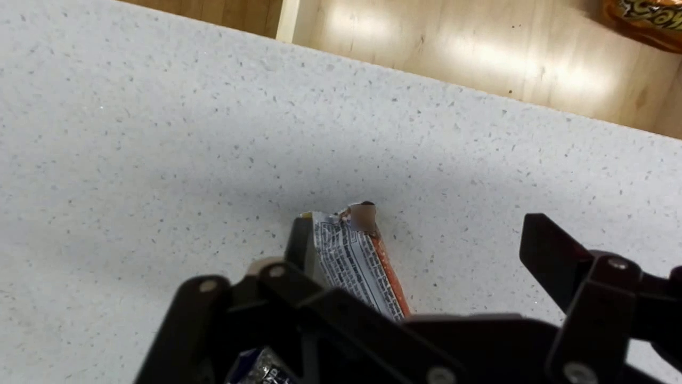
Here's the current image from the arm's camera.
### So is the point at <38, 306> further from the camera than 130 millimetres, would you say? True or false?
true

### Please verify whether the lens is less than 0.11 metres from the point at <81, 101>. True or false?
false

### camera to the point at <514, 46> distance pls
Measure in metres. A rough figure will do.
approximately 0.37 metres

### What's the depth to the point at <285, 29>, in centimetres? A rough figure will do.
approximately 29 centimetres

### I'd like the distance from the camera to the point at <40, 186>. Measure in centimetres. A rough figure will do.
approximately 26 centimetres

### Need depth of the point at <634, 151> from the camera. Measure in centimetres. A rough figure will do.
approximately 23 centimetres

